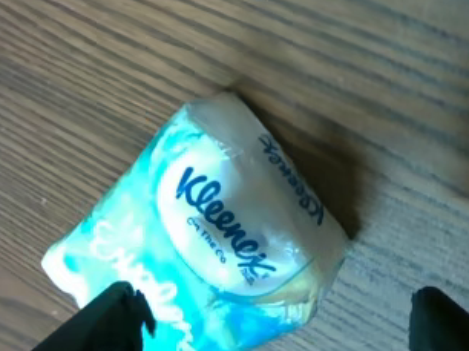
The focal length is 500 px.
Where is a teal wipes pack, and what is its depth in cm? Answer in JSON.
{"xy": [209, 229], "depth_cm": 10.9}
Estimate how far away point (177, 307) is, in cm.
11.4
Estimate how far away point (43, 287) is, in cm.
19.1
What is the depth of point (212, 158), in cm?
11.0
